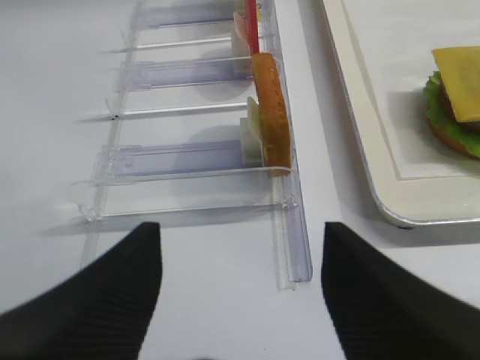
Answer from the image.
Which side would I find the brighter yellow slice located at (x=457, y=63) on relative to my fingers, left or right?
right
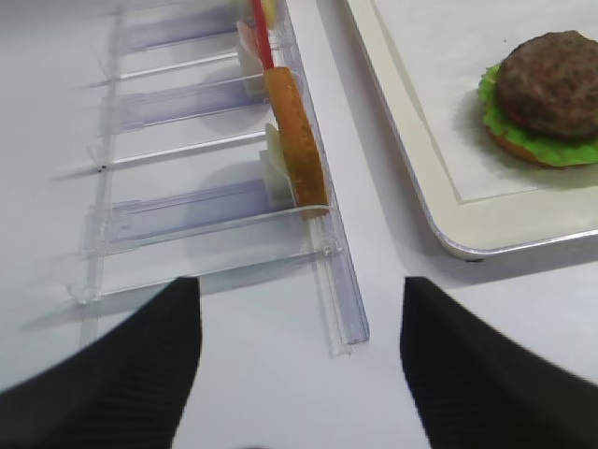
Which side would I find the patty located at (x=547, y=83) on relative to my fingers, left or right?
right
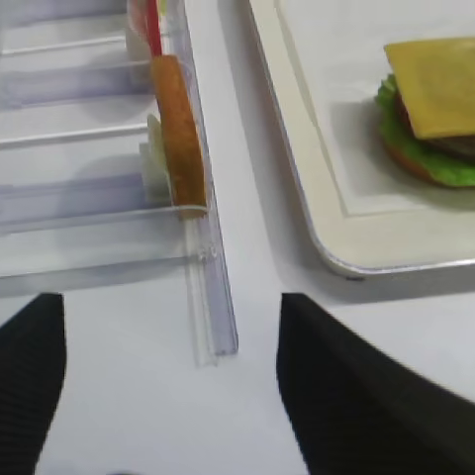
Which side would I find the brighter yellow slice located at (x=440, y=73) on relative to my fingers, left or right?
right
